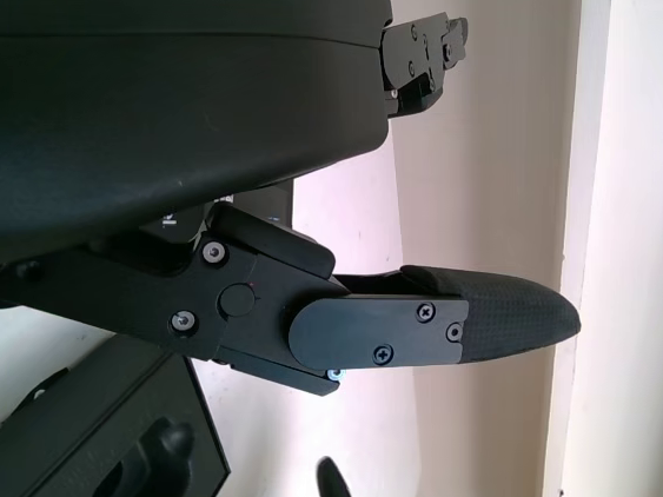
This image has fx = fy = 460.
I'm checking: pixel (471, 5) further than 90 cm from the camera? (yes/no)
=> no
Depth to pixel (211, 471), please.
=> 18.1 cm
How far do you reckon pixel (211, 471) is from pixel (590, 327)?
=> 44.6 cm
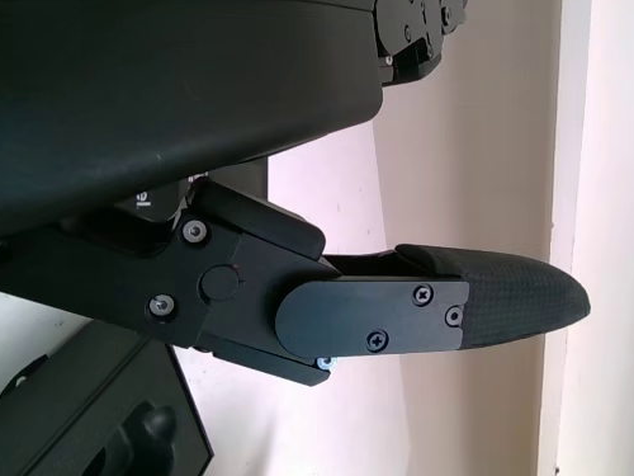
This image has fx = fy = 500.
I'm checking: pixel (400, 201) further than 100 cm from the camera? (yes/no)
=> no
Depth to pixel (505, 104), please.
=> 44.6 cm
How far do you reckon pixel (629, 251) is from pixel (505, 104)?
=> 18.6 cm
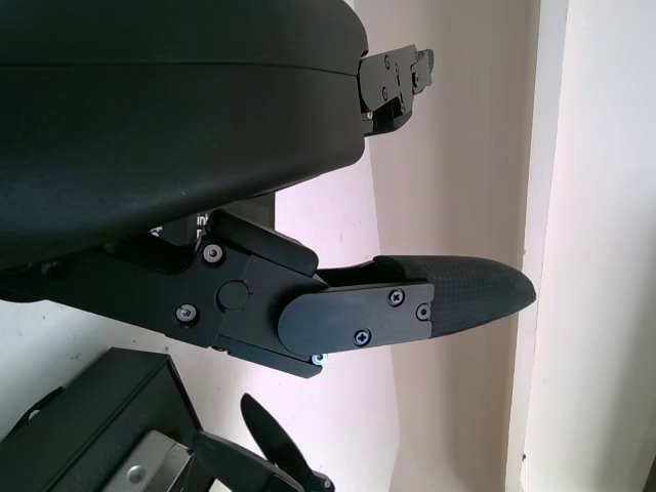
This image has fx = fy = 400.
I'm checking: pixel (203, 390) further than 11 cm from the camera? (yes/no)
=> yes
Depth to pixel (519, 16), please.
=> 35.9 cm
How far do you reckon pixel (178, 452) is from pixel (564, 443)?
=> 60.3 cm
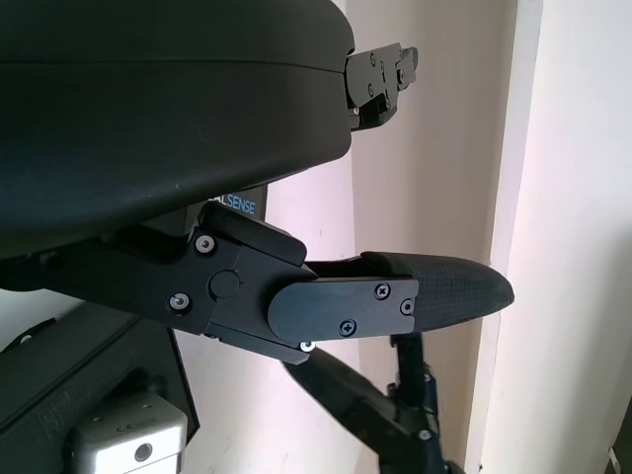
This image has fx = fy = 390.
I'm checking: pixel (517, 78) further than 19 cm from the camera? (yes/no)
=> yes
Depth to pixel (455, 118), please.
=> 42.7 cm
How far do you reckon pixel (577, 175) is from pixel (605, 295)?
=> 14.7 cm
